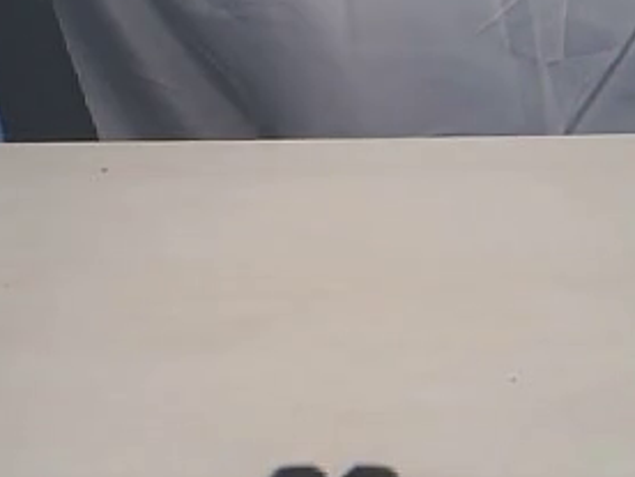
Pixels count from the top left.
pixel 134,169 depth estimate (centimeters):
67.6
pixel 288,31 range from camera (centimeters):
86.4
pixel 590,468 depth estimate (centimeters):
41.8
